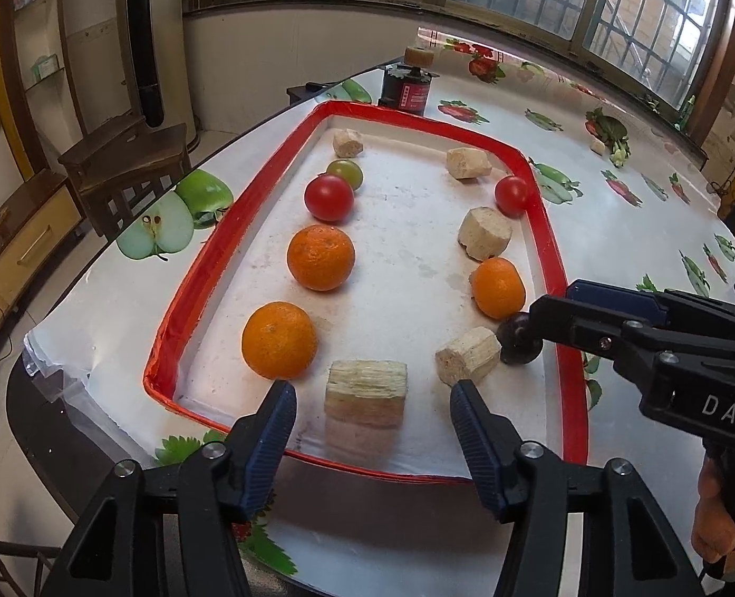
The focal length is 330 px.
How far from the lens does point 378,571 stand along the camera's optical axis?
10.1cm

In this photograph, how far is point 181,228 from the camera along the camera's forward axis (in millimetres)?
191

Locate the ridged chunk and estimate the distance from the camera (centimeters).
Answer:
(366, 393), 12.6 centimeters

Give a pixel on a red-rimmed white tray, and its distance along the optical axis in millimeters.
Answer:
(547, 251), 204 millimeters

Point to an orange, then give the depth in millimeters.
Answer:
(498, 288), 168 millimeters

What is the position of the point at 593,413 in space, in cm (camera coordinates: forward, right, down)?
(15.7, 14.0, 7.1)

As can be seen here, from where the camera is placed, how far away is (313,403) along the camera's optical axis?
146 mm

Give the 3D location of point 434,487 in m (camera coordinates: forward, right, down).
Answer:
(0.127, 0.030, 0.085)

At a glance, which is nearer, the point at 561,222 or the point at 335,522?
the point at 335,522

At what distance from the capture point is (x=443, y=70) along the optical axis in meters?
0.515

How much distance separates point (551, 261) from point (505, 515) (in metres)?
0.184

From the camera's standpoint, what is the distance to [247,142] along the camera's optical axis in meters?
0.240

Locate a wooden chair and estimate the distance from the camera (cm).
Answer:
(125, 167), 72.4 cm

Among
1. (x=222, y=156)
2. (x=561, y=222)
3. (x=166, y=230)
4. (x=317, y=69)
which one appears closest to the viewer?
(x=166, y=230)

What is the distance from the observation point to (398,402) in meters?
0.126

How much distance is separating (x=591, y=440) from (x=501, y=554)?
89 millimetres

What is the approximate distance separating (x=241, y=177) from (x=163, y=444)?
19.6cm

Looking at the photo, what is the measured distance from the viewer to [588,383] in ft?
0.554

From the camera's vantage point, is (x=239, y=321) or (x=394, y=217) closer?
(x=239, y=321)

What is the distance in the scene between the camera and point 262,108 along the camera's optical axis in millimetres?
1563

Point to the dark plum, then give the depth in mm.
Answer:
(518,341), 155 mm

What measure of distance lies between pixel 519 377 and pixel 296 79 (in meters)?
1.739

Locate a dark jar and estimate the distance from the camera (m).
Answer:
[405,88], 0.319 m
